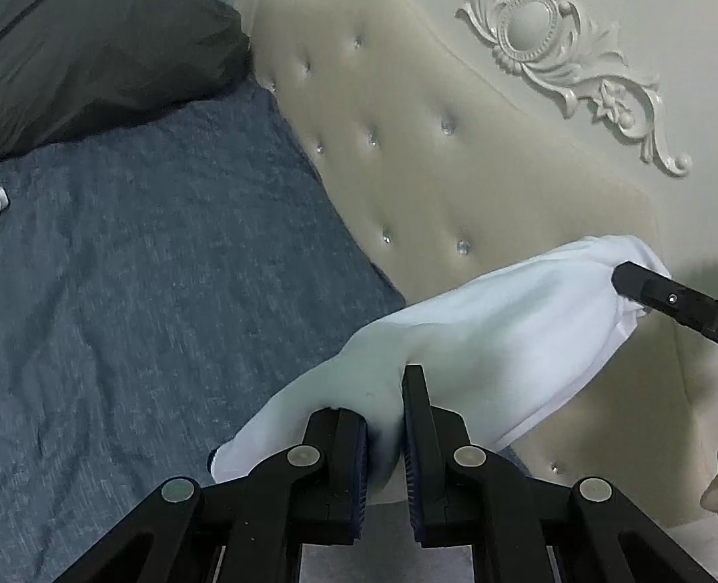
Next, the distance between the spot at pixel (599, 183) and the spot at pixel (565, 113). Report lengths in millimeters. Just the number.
74
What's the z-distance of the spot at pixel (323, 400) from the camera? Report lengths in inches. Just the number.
4.3
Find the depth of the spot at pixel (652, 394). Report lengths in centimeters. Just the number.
32.4
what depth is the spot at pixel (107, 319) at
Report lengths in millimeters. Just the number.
454
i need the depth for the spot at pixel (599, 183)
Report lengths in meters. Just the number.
0.313
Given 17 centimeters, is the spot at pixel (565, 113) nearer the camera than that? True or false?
false
